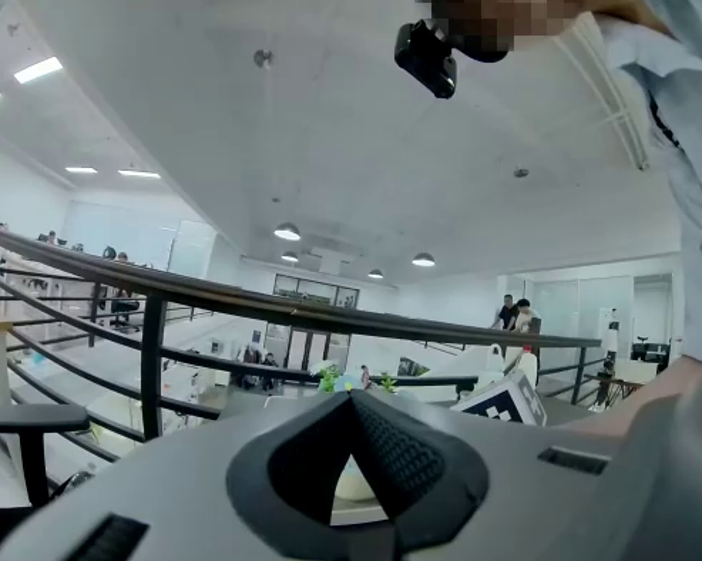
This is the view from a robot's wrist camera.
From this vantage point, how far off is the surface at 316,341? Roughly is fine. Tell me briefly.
I'd say 8.5m.

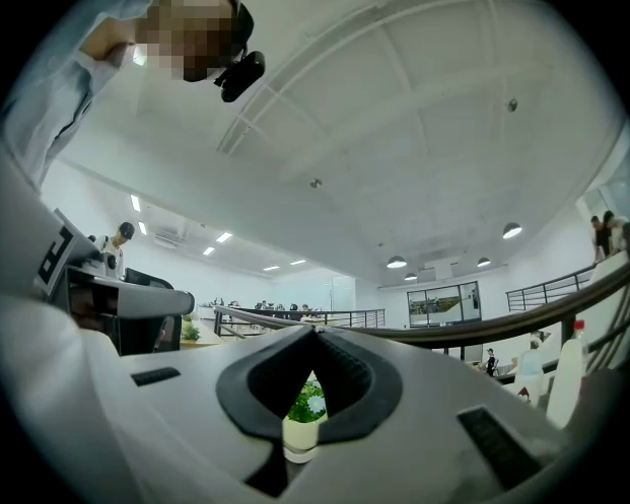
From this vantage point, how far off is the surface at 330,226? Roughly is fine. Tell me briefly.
I'd say 4.1m.

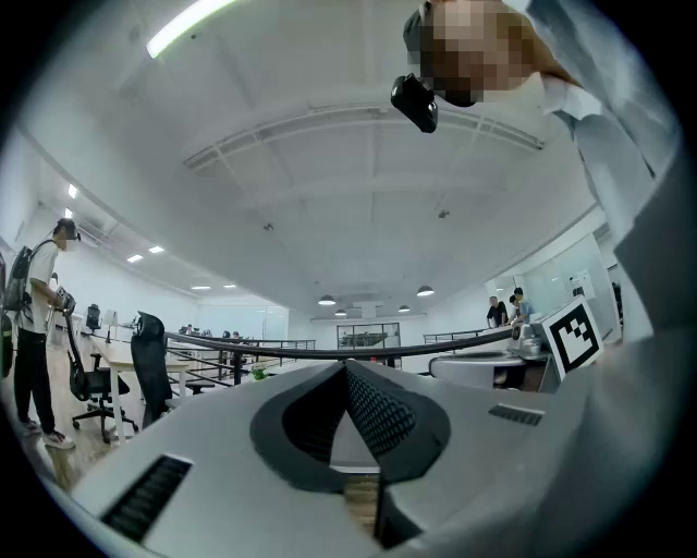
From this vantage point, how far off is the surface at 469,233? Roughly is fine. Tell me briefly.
I'd say 3.8m.

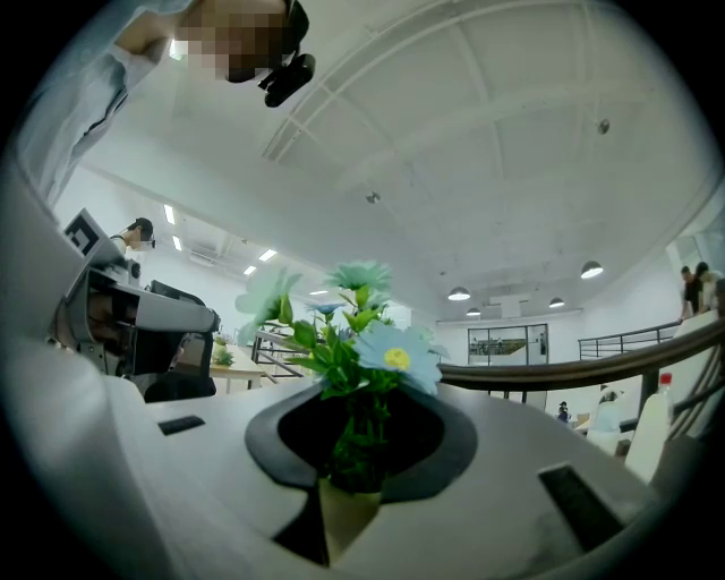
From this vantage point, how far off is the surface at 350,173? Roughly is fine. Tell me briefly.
I'd say 2.5m.

